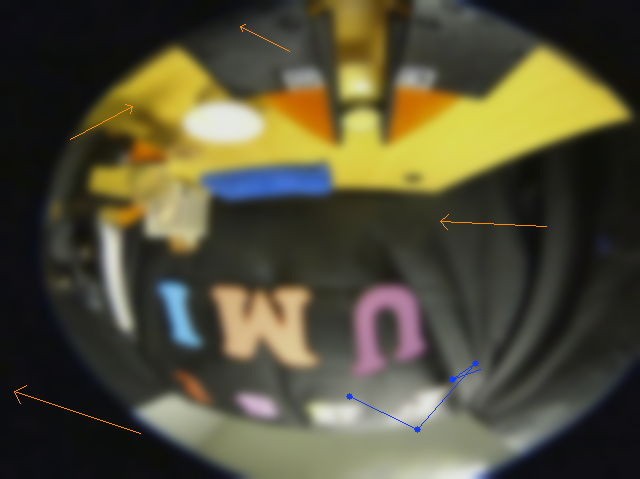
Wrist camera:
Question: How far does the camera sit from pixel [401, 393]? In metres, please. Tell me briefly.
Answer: 0.619 metres or so.

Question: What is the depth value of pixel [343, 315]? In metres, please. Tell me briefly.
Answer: 0.619 metres or so.

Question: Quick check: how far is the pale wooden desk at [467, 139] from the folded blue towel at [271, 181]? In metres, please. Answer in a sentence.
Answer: It comes to 0.450 metres.

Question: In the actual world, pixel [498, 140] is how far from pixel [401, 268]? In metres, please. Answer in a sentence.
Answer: It's about 0.510 metres.

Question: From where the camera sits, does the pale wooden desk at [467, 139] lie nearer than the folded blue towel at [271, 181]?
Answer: Yep.

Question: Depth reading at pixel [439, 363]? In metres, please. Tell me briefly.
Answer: About 0.599 metres from the camera.

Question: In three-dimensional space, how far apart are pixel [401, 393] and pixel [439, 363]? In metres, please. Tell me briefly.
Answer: Straight line: 0.230 metres.

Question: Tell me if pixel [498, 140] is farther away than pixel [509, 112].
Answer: Yep.

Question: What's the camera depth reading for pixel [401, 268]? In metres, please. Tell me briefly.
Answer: Somewhere near 0.630 metres.

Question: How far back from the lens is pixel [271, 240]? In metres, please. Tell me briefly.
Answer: Around 0.653 metres.

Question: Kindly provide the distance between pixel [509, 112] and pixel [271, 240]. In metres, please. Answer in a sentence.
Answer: It comes to 0.664 metres.

